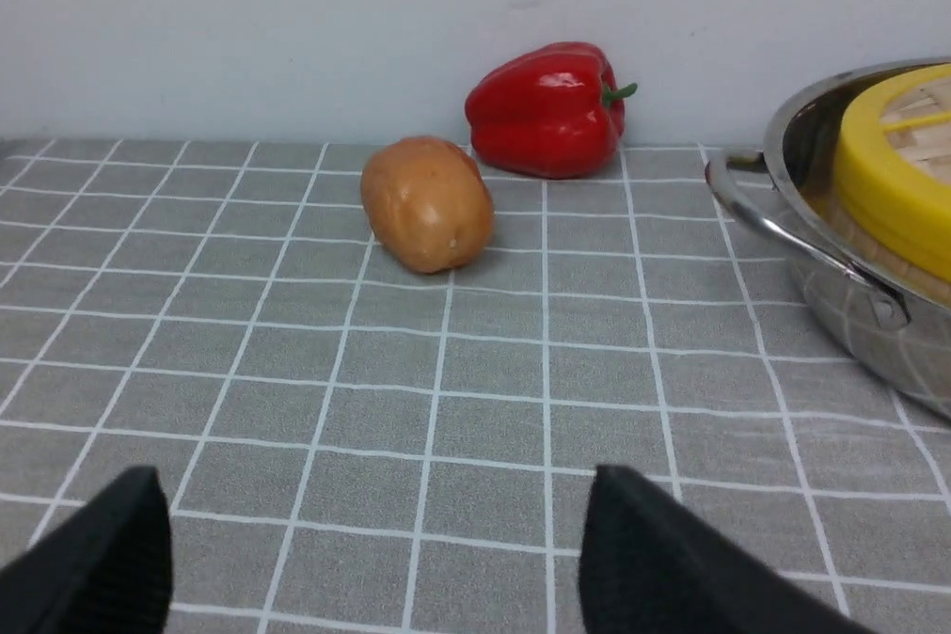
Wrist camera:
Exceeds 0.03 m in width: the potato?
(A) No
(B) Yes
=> B
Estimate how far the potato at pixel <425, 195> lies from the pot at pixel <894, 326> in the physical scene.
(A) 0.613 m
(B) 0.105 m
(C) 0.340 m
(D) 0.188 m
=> D
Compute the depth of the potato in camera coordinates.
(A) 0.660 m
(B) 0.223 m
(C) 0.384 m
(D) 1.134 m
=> C
